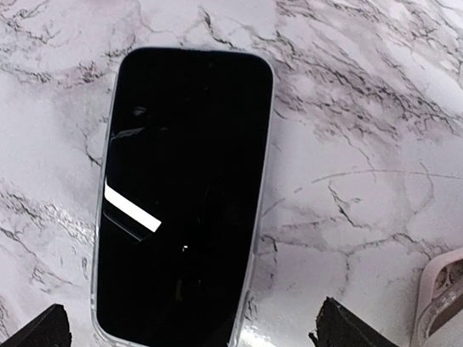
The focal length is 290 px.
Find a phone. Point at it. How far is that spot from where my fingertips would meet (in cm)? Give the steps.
Where the fingertips would meet: pixel (194, 323), depth ≈ 9.4 cm
Phone: pixel (185, 152), depth ≈ 12.3 cm
Ahead = object depth - fingertip depth = 12.3 - 9.4 = 2.9 cm
Right of the fingertips ≈ -0.3 cm
Down from the fingertips ≈ -6.2 cm
Straight-line distance = √(ahead² + right² + down²) = √(2.9² + (-0.3)² + (-6.2)²) = 6.9 cm
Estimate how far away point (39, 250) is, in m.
0.150
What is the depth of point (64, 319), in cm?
9.0
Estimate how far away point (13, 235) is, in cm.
15.2
